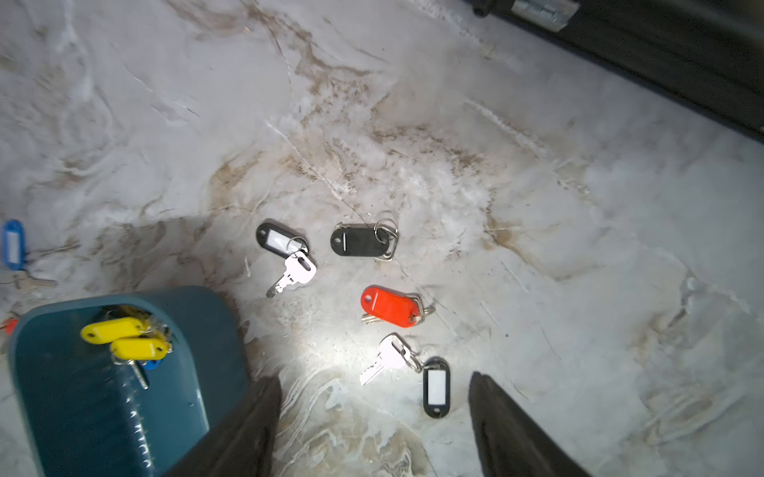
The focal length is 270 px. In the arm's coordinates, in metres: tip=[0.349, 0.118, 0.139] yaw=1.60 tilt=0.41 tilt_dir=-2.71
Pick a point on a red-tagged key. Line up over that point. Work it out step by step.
Red-tagged key: pixel (386, 305)
Where the gripper would land: (404, 288)
Gap right in the picture ≈ -0.014 m
Gap up in the picture ≈ -0.013 m
Picture right, in the arm's axes = (cos(yaw), sin(yaw)) = (cos(1.60), sin(1.60)) = (-0.029, 1.000)
Picture up, in the arm's axes = (-sin(yaw), cos(yaw)) = (-1.000, -0.029)
Move = gap right * picture right + gap up * picture up = -0.014 * (-0.029, 1.000) + (-0.013) * (-1.000, -0.029) = (0.013, -0.014) m
Goal = tip + move = (0.349, 0.118) + (0.013, -0.014) = (0.362, 0.104) m
Distance to move = sqrt(0.013^2 + (-0.014)^2) = 0.019 m
Already lined up (within 0.02 m)? 0.019 < 0.02, so yes
